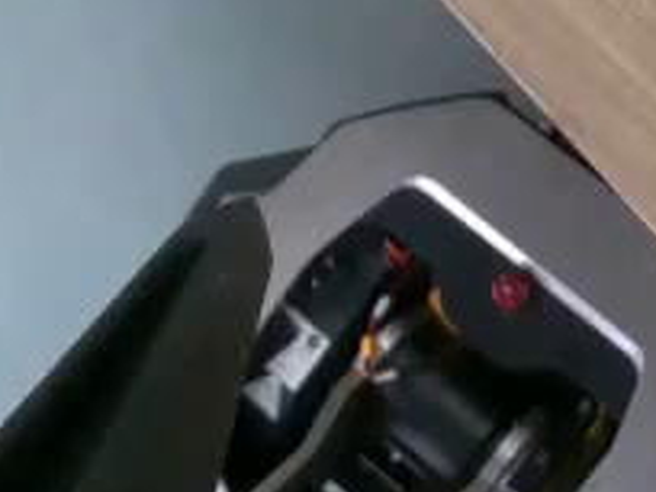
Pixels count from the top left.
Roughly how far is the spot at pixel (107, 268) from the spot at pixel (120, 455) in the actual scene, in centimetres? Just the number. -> 123.7
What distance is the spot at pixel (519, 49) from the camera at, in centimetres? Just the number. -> 36.5
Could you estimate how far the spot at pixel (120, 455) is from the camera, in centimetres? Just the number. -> 9.1
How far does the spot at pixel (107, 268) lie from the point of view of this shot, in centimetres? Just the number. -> 130.7
